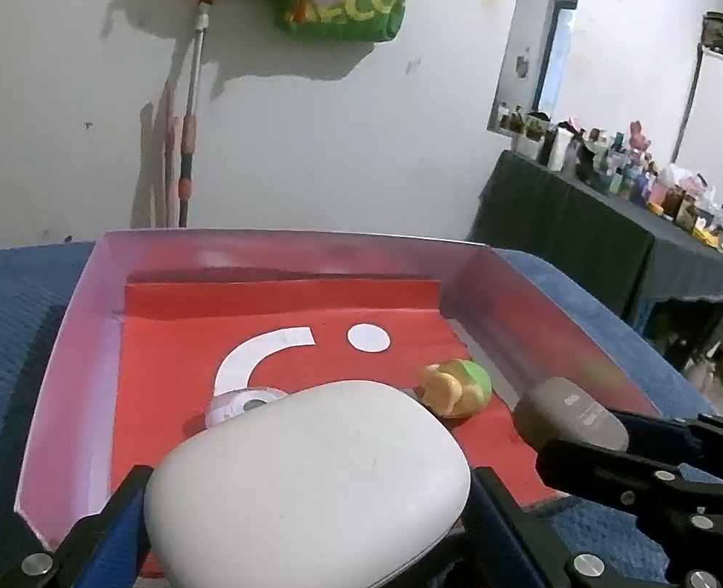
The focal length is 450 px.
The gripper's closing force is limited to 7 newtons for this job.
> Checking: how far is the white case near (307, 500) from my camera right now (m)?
0.088m
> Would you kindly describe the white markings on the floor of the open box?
A curved band and an oval dot
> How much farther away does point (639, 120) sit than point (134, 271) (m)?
1.404m
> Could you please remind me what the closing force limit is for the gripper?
The gripper's closing force is limited to 7 newtons.
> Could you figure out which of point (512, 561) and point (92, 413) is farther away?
Point (92, 413)
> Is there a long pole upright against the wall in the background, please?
Yes, there is.
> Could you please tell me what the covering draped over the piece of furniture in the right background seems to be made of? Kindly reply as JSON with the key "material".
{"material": "fabric"}
